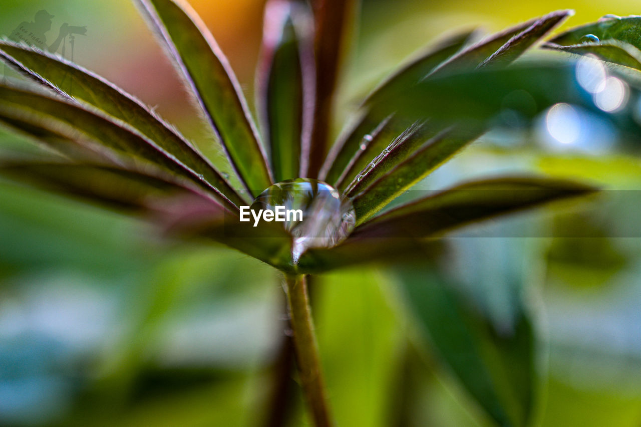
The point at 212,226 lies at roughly 5.5 centimetres from the camera.
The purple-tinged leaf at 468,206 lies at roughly 5.9 centimetres from the camera.
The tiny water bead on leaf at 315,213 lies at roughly 6.1 centimetres from the camera.
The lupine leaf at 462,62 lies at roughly 6.4 centimetres from the camera.
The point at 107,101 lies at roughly 6.3 centimetres from the camera.
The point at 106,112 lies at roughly 6.4 centimetres from the camera.
